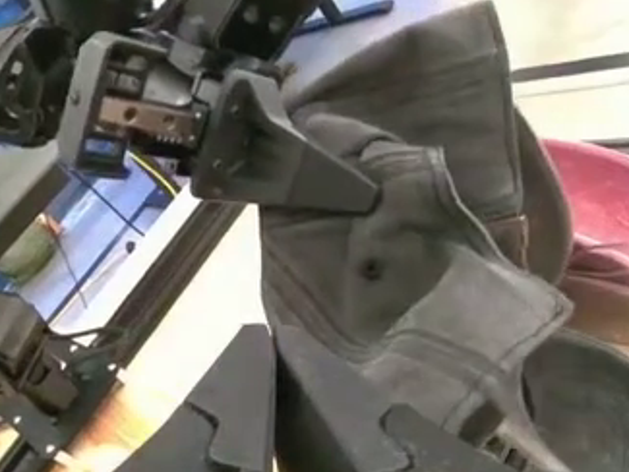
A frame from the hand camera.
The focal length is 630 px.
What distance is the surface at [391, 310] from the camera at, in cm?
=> Estimated at 26.3 centimetres.
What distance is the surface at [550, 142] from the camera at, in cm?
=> Estimated at 49.7 centimetres.
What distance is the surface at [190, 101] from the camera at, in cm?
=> Estimated at 27.0 centimetres.
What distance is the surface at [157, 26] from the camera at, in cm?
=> Estimated at 31.2 centimetres.
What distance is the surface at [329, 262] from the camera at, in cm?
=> Estimated at 27.1 centimetres.
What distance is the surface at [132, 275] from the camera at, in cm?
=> Estimated at 83.5 centimetres.
